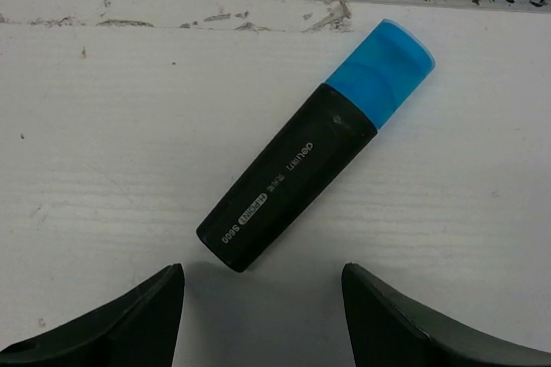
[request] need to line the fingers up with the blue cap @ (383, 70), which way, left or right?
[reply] right
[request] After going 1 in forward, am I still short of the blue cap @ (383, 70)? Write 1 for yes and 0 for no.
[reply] 1
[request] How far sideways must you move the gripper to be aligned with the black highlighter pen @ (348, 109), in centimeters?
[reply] 3.0 right
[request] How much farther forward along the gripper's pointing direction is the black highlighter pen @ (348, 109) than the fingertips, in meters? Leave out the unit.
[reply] 0.034
